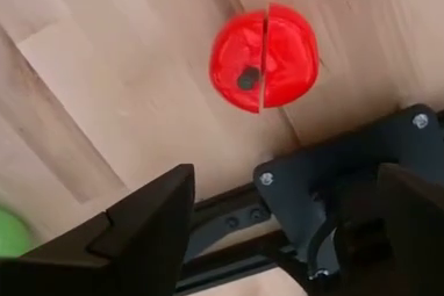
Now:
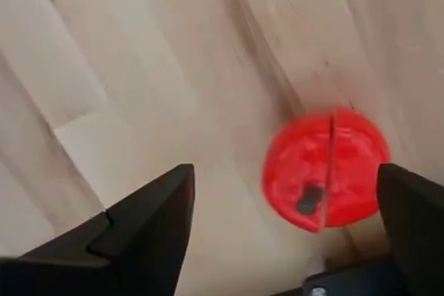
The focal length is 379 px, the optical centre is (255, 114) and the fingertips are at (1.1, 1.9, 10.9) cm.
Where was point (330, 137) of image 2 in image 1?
[264, 25]
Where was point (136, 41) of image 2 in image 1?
out of view
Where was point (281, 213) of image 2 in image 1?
[226, 96]
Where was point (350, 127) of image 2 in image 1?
[281, 16]
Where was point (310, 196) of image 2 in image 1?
[248, 72]
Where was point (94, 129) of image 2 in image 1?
[56, 40]
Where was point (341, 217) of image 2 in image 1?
[277, 98]
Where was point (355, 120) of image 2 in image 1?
[286, 13]
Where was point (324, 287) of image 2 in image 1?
[272, 172]
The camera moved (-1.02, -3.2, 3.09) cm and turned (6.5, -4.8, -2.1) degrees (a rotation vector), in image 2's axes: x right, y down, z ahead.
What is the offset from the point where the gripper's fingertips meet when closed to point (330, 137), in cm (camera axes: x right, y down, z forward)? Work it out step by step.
Same point in image 1: (264, 25)
Lens distortion: small
Corrected for the turn = (264, 25) rotated by (-6.5, 4.8, 2.1) degrees = (298, 70)
Parallax in y = 70 − 137 = -67 px
Pixels from centre = 70 − 114 = -44 px
Depth = (focal length × move down − pixels from centre × move ahead) ÷ parallax = (379 × (-3.2) − (-44) × 3.09) ÷ (-67) = (-1212.8 − (-135.96)) ÷ (-67) = -1076.84 ÷ (-67) = 16.1 cm
Right of the camera = (x − centre x) × depth ÷ focal length = (330 − 255) × 16.1 ÷ 379 = 3.2 cm
Down from the camera = (y − centre y) × depth ÷ focal length = (137 − 114) × 16.1 ÷ 379 = 1.0 cm
From the fingertips = (right, down, depth) − fingertips = (3.2, 1.0, 16.1) − (1.1, 1.9, 10.9) = (2.1, -0.9, 5.2) cm
Between the fingers? no
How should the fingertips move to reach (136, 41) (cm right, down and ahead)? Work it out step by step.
Same point in image 1: out of view, so can't triangulate
Depth ≈ 20.5 cm
Right of the camera = (x − centre x) × depth ÷ focal length = (136 − 255) × 20.5 ÷ 379 = -6.4 cm
Down from the camera = (y − centre y) × depth ÷ focal length = (41 − 114) × 20.5 ÷ 379 = -3.9 cm
From the fingertips = (right, down, depth) − fingertips = (-6.4, -3.9, 20.5) − (1.1, 1.9, 10.9) = (-7.5, -5.8, 9.6) cm
Between the fingers? no
